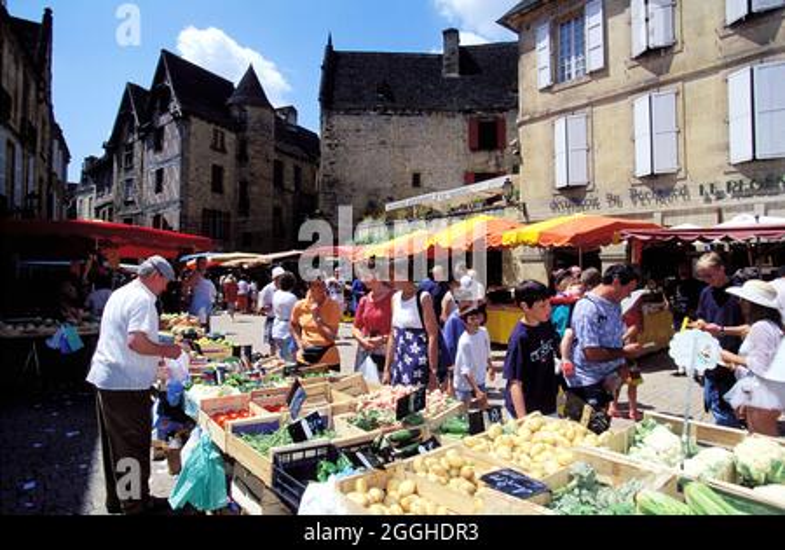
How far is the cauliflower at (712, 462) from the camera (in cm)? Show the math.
Edges: (684, 463), (734, 468)
Physical size ~ 24.3 cm
Size in the image = sqrt((734 - 684)**2 + (468 - 463)**2) = 50 px
Focal length ~ 530 px
Distance from the camera = focal length * physical size / size in the image = 530 * 24.3 / 50 = 257.6 cm
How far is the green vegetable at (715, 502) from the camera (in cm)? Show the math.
Edges: (683, 486), (746, 514)
Physical size ~ 29.3 cm
Size in the image = sqrt((746 - 683)**2 + (514 - 486)**2) = 69 px
Distance from the camera = focal length * physical size / size in the image = 530 * 29.3 / 69 = 225.1 cm
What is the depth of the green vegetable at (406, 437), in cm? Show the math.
Edges: (389, 440), (420, 435)
Physical size ~ 19.1 cm
Size in the image = sqrt((420 - 389)**2 + (440 - 435)**2) = 31 px
Distance from the camera = focal length * physical size / size in the image = 530 * 19.1 / 31 = 326.5 cm
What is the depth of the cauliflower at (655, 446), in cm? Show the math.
Edges: (629, 448), (682, 448)
Physical size ~ 27.9 cm
Size in the image = 682 - 629 = 53 px
Distance from the camera = focal length * physical size / size in the image = 530 * 27.9 / 53 = 279.0 cm
